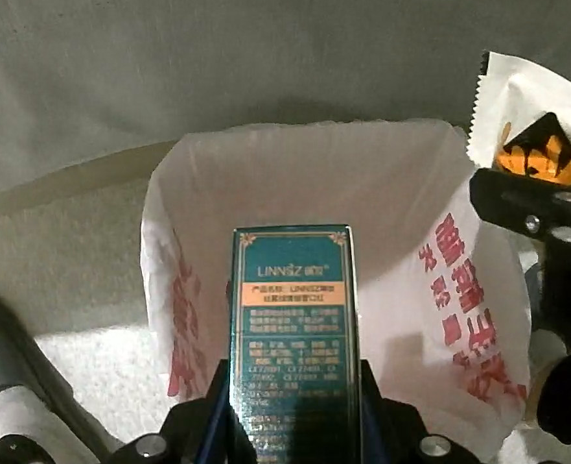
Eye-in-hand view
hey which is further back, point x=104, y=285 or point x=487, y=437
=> point x=104, y=285
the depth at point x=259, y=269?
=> approx. 0.110 m
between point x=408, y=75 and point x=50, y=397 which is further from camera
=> point x=50, y=397
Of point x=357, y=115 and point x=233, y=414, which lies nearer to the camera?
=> point x=233, y=414
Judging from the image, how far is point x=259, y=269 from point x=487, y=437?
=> approx. 0.201 m
